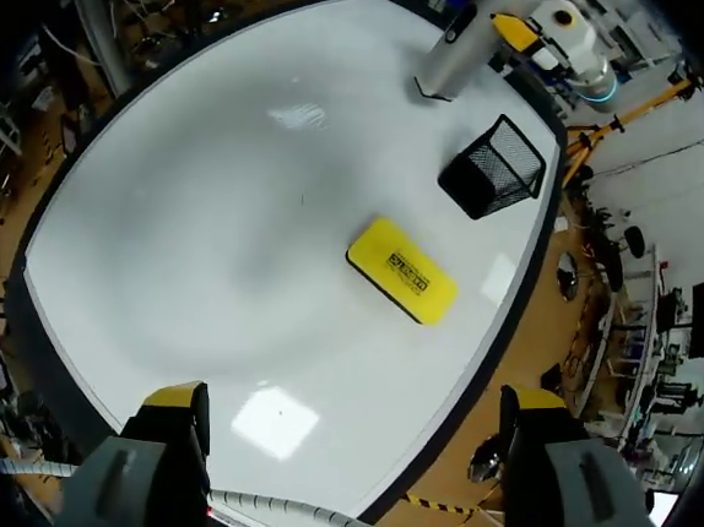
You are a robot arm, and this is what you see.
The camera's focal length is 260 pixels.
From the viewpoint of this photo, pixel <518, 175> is 195 millimetres away.
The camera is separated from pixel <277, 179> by 244 millimetres.
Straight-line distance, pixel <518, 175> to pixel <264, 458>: 369 millimetres.
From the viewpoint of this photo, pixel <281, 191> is 243 millimetres away.
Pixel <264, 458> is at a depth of 193 millimetres.
